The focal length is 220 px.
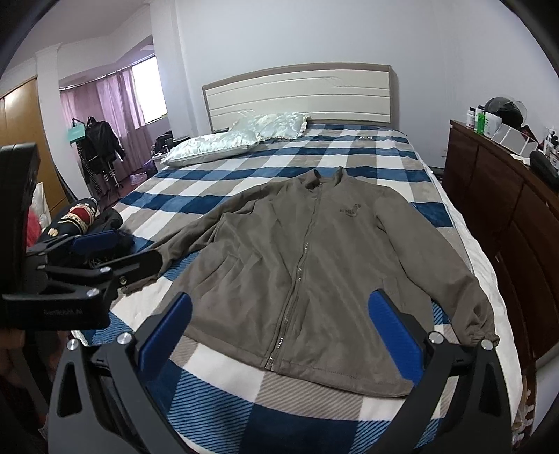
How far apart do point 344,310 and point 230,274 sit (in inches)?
9.84

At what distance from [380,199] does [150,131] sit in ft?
15.118

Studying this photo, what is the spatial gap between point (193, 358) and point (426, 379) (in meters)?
0.388

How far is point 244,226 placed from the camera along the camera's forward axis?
0.581m

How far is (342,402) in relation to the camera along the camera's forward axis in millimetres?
235

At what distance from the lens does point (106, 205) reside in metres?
2.294

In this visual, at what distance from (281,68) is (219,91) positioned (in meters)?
0.650

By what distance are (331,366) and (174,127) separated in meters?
2.660

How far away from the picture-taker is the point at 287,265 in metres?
0.451

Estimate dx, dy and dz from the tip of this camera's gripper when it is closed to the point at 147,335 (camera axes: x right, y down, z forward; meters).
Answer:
(-0.055, 0.005, -0.061)

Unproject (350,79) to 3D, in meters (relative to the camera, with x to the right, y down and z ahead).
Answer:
(0.571, -1.237, 1.325)

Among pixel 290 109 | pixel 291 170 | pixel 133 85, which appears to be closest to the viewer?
pixel 291 170

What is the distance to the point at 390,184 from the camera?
0.718m

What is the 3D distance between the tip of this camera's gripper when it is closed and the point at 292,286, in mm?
284

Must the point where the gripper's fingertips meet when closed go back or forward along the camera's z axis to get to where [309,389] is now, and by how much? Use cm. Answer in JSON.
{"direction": "forward", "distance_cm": 13.4}

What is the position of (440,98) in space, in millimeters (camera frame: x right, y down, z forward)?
(1329, -1122, 1125)

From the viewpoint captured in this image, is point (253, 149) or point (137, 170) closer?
point (253, 149)

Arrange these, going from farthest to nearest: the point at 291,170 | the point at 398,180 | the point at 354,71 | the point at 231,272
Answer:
the point at 354,71
the point at 291,170
the point at 398,180
the point at 231,272

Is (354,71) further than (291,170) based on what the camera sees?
Yes

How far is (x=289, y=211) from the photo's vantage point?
62.9 cm

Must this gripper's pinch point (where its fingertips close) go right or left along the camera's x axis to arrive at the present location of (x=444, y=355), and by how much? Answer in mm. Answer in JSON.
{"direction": "right", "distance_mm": 59}

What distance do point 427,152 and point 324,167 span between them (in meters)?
1.287

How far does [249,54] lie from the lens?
1426 millimetres

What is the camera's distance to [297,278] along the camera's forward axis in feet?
1.377

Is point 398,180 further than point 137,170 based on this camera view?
No

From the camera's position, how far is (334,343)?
29.5 centimetres

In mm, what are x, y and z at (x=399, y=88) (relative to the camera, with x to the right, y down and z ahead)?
(974, -1187, 1241)
